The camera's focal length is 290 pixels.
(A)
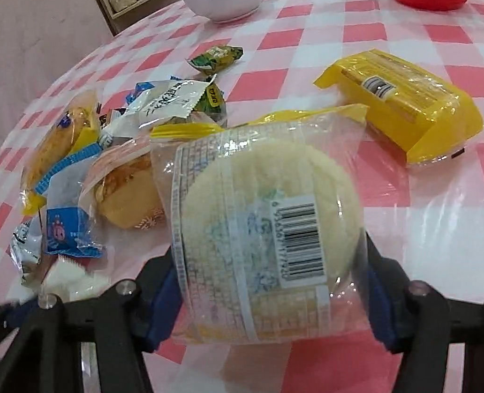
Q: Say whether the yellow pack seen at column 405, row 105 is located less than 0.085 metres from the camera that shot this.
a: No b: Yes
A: a
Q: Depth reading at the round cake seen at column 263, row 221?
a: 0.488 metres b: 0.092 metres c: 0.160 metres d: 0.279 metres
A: b
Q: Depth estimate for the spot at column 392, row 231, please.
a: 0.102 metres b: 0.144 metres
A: b
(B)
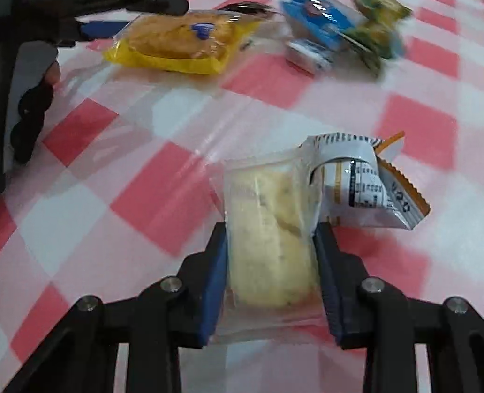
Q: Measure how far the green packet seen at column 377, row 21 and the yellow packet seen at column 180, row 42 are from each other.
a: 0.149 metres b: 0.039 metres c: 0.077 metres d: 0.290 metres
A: a
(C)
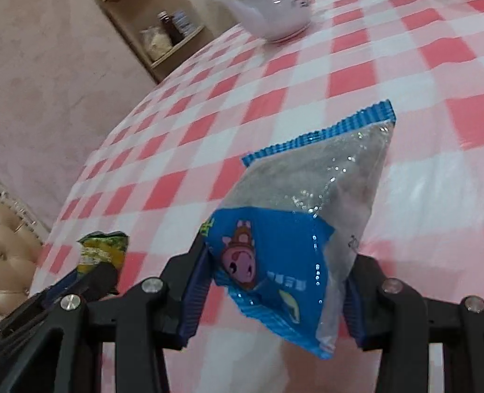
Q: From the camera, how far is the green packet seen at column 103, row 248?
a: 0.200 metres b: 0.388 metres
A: a
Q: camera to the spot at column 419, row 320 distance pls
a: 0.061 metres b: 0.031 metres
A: a
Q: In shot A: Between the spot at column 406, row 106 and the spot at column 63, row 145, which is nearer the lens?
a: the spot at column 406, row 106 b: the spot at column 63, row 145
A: a
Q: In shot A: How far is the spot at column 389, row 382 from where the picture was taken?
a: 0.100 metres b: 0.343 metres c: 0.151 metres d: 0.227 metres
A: a
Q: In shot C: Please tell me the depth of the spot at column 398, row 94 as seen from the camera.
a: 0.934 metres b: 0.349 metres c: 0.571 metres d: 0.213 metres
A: d
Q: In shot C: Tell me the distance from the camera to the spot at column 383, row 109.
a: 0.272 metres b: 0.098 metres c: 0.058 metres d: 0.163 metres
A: b
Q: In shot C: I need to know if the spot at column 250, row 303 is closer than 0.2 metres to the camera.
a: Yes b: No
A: a
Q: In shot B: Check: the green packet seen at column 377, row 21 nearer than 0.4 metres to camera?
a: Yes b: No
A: a
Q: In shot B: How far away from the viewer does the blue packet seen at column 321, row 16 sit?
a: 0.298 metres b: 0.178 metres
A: b
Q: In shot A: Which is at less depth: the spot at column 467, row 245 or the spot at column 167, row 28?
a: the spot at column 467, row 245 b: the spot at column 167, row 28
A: a
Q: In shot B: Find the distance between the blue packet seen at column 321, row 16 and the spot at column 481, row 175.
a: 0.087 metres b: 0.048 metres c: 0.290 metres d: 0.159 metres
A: d
